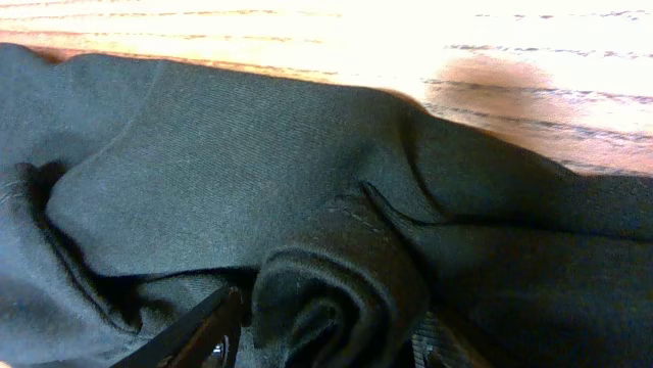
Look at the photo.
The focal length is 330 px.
Q1. What's the along-axis gap between the gripper tips and the gathered black fabric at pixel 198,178? Report lengths in inches. Round it.
A1. 1

Q2. From the gripper's perspective, how far above or below its aim is the gathered black fabric? Report lengths in inches. Round it. Count up as positive.
A2. +1

Q3. gripper has to go left to reach the gathered black fabric? Answer yes or no.
A3. yes

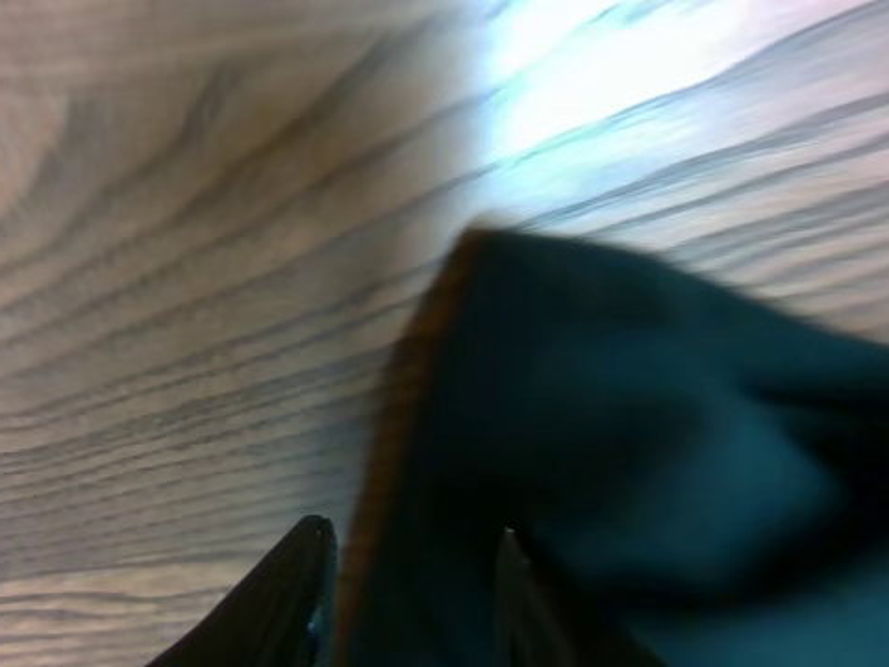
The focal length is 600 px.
Q4. What's the along-axis gap between the gripper tips and the black fabric at pixel 741,471? Report lengths in inches. Round it.
A4. 2

Q5. gripper has to go left to reach the black fabric at pixel 741,471? Answer yes or no.
A5. no

